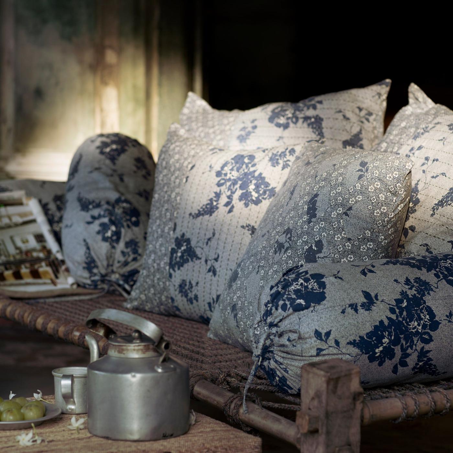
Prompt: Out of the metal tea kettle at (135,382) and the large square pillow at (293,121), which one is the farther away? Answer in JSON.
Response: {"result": "large square pillow"}

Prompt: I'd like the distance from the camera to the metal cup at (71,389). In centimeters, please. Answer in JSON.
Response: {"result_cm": 159.5}

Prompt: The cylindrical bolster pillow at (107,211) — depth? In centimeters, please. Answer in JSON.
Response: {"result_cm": 271.1}

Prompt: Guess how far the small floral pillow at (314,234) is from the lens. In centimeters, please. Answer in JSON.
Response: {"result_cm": 179.1}

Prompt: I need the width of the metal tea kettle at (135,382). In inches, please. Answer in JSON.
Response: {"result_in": 6.0}

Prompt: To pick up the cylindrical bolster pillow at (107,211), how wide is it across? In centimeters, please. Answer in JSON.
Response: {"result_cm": 22.7}

